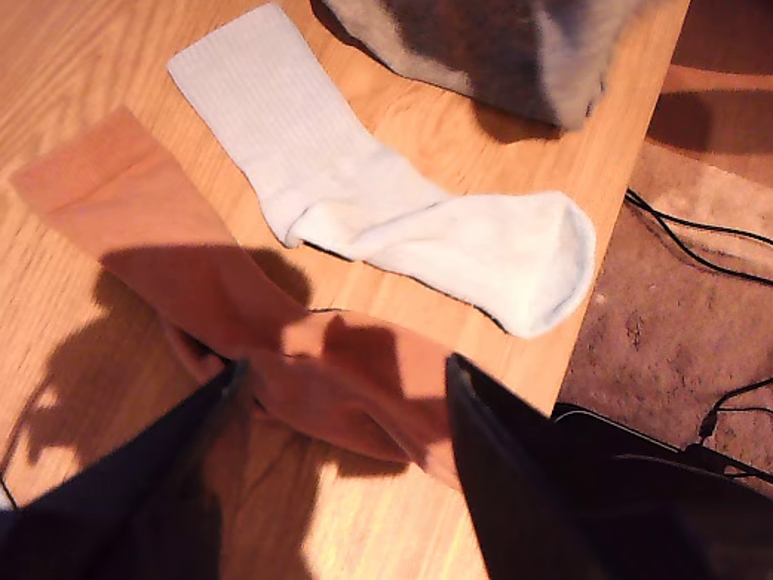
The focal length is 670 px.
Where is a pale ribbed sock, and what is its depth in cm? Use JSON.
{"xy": [336, 190], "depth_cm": 33.5}
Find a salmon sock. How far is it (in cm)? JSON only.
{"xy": [349, 379], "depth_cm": 28.7}
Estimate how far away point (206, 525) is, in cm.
10.1
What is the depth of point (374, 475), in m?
0.291
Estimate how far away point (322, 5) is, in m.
0.381
